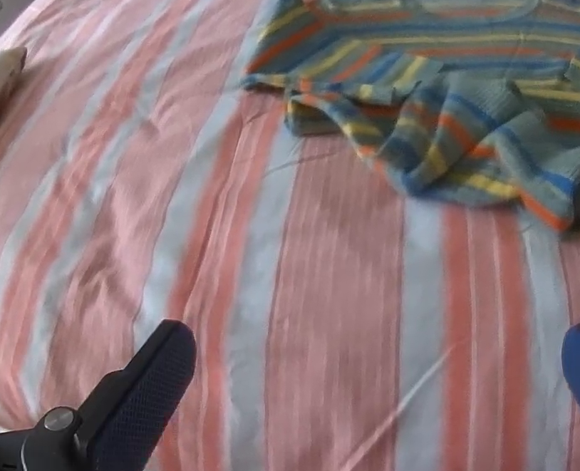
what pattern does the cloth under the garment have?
It has long stripes in pink, coral and pale blue-grey.
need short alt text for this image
Rumpled knit garment on a striped sheet, seen from a gripper camera.
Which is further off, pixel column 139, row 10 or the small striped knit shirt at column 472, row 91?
pixel column 139, row 10
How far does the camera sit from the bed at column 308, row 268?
295 millimeters
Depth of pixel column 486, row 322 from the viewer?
245 millimeters
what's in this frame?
A crumpled, multicolored knit garment lies on a striped cloth surface, with parts of the gripper showing at the lower edges.
